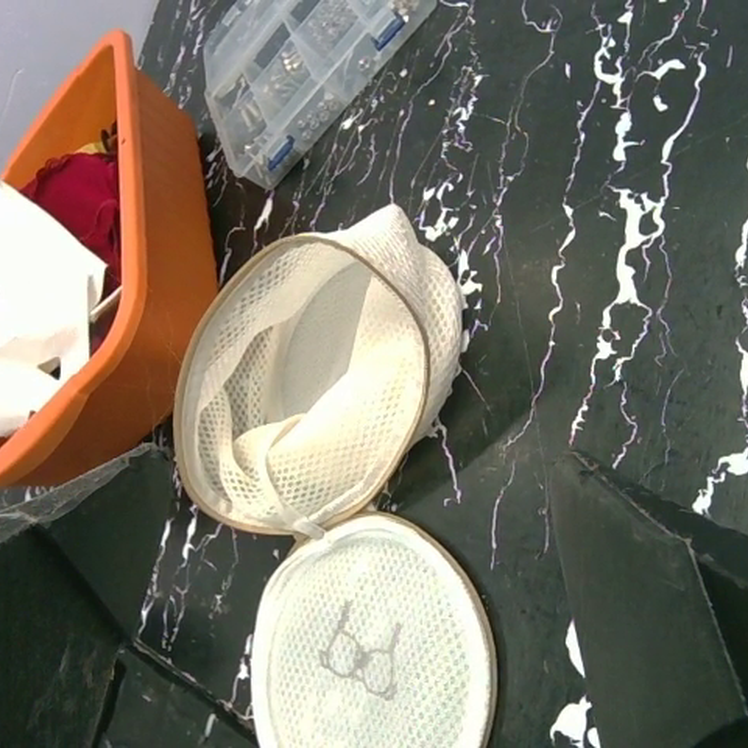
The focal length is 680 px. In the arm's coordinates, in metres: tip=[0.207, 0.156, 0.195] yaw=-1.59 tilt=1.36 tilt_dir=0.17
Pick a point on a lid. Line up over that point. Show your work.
Lid: pixel (374, 658)
Spot straight below the gripper: (662, 556)
Gap right in the image ≈ -0.156 m
Gap up in the image ≈ -0.035 m
Image right, in the arm's axes = (cos(yaw), sin(yaw)) = (cos(-1.59), sin(-1.59)) = (-0.019, -1.000)
Image up, in the arm's axes = (-sin(yaw), cos(yaw)) = (1.000, -0.019)
Move = gap right * image right + gap up * image up = -0.156 * (-0.019, -1.000) + (-0.035) * (1.000, -0.019) = (-0.032, 0.157) m
Target = tip + move = (0.207, 0.156) + (-0.032, 0.157) = (0.175, 0.313) m
Length of the move = sqrt((-0.032)^2 + 0.157^2) = 0.160 m
Lined up before the move (within 0.02 m)? 0.160 >= 0.02, so no
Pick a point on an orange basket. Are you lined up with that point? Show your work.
Orange basket: pixel (108, 405)
Spot straight below the gripper: (662, 556)
Gap right in the image ≈ -0.337 m
Gap up in the image ≈ 0.132 m
Image right, in the arm's axes = (cos(yaw), sin(yaw)) = (cos(-1.59), sin(-1.59)) = (-0.019, -1.000)
Image up, in the arm's axes = (-sin(yaw), cos(yaw)) = (1.000, -0.019)
Move = gap right * image right + gap up * image up = -0.337 * (-0.019, -1.000) + 0.132 * (1.000, -0.019) = (0.138, 0.334) m
Target = tip + move = (0.207, 0.156) + (0.138, 0.334) = (0.345, 0.490) m
Length of the move = sqrt(0.138^2 + 0.334^2) = 0.361 m
Lined up (within 0.02 m)? 0.361 >= 0.02, so no
